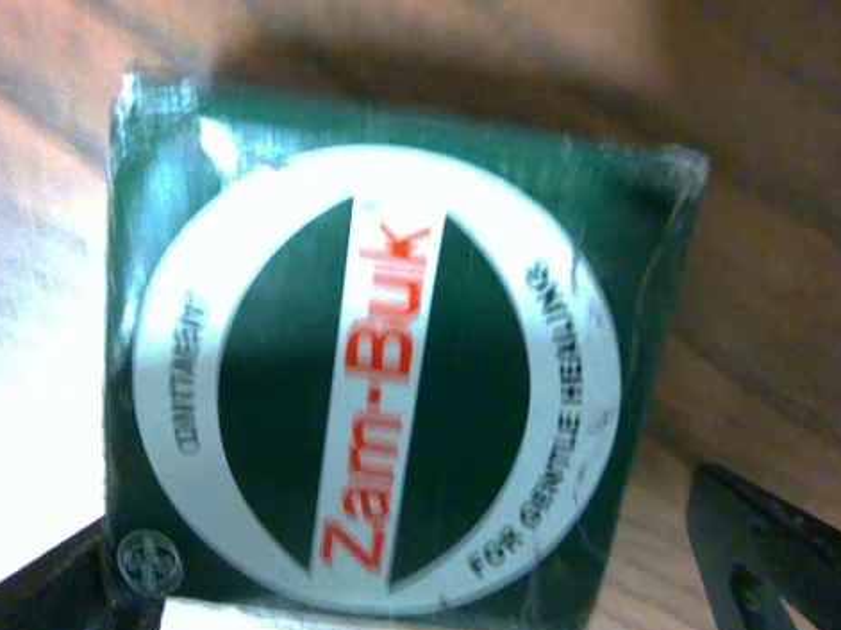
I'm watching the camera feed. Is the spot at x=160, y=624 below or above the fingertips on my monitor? Below
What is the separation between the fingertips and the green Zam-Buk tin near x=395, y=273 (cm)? About 5.1 cm
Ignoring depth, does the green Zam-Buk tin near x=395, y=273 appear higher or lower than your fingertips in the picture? Higher
